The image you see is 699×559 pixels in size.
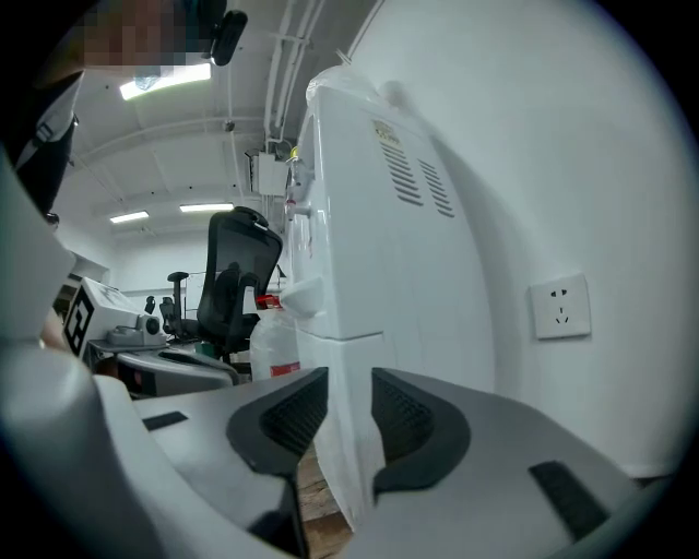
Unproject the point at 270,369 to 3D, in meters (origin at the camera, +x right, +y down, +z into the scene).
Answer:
(-0.300, 0.321, 0.553)

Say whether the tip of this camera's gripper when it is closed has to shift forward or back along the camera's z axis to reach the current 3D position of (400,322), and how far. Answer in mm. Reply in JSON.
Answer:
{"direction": "forward", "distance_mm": 41}

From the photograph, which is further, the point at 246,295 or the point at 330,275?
the point at 246,295

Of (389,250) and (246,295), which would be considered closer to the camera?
(389,250)

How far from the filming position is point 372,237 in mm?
155

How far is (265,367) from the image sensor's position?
21.87 inches

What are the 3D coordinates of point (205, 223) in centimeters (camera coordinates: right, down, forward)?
(-373.5, -161.4, 336.1)

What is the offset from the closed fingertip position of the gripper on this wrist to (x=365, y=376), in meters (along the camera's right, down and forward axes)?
(0.020, 0.020, 0.016)

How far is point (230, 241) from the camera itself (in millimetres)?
750

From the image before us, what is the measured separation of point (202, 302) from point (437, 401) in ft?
3.13

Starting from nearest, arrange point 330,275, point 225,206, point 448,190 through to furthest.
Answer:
1. point 330,275
2. point 448,190
3. point 225,206

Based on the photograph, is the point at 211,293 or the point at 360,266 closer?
the point at 360,266

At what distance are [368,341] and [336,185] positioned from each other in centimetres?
15.0

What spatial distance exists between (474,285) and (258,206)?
4.41m

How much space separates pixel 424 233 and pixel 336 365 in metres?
0.18

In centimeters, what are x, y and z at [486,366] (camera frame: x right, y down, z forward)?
(22.0, 13.0, 20.4)

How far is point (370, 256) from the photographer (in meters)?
0.15

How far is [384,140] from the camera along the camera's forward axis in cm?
21.0

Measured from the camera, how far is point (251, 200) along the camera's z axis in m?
3.17

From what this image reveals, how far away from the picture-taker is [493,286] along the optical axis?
23.2 cm

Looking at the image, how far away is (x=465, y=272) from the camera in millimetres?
219

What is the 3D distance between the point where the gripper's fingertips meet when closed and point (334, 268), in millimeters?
71

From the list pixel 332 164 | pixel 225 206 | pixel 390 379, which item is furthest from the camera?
pixel 225 206

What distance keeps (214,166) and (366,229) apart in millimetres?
3999

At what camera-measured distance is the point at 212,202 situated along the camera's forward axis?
2878 millimetres

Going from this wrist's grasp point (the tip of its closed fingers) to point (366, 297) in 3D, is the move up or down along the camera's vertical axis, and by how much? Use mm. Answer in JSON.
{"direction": "up", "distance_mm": 43}

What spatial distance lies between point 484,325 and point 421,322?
0.515ft
